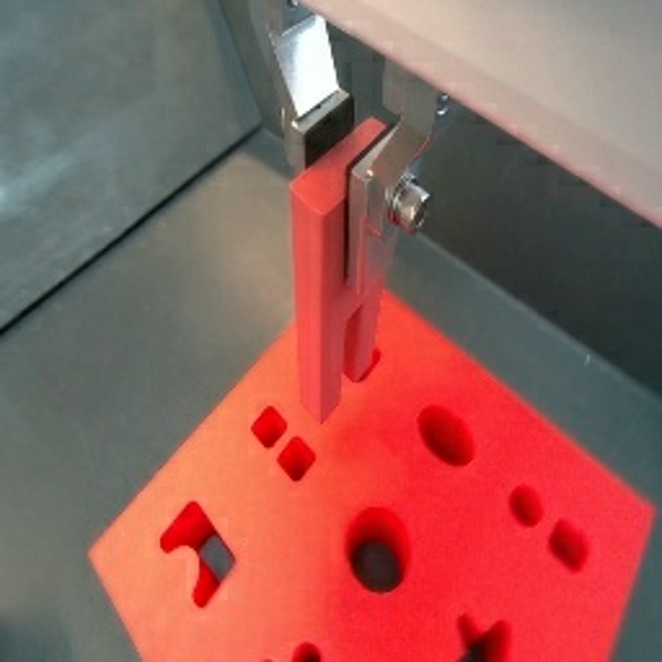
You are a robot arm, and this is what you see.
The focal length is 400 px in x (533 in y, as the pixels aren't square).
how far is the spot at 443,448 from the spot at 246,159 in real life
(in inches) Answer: 13.4 inches
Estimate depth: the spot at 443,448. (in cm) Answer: 28.0 centimetres
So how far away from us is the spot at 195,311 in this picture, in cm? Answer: 37.5 centimetres
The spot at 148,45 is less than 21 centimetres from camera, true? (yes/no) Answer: no
